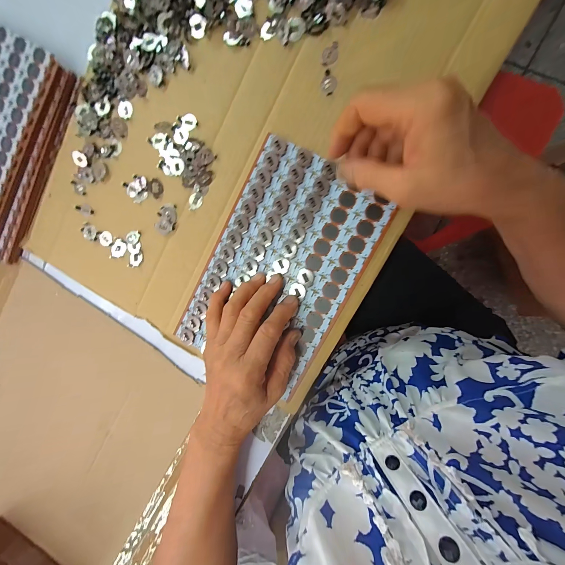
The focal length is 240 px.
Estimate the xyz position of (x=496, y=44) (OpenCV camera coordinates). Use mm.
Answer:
(194, -216, 219)

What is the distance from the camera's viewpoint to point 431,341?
0.285 meters

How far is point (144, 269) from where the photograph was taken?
29.3 centimetres

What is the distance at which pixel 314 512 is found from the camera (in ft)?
0.673

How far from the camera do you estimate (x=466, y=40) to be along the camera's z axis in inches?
8.84

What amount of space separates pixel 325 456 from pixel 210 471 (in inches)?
4.48

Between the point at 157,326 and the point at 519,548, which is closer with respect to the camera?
the point at 519,548

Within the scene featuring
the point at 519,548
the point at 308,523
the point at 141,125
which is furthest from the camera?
the point at 141,125

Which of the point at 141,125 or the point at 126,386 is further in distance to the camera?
the point at 126,386

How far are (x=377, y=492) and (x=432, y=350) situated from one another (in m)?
0.149

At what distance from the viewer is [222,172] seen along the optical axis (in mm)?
270

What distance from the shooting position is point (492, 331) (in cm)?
39.7

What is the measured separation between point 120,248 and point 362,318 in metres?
0.380

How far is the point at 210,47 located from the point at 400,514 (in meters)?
0.464

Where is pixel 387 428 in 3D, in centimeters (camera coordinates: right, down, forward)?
(9.8, 13.6, 22.3)

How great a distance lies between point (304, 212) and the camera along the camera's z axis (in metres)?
0.253

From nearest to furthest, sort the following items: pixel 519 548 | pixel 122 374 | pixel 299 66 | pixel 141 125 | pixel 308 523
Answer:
pixel 519 548
pixel 308 523
pixel 299 66
pixel 141 125
pixel 122 374

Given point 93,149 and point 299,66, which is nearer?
point 299,66

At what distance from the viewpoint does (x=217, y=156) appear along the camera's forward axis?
27.0cm

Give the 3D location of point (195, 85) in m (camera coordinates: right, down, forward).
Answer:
(-0.098, -0.221, 0.270)

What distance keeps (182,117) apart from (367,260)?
25.9cm

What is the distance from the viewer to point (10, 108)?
0.937 ft

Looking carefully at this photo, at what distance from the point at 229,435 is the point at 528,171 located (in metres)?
0.308
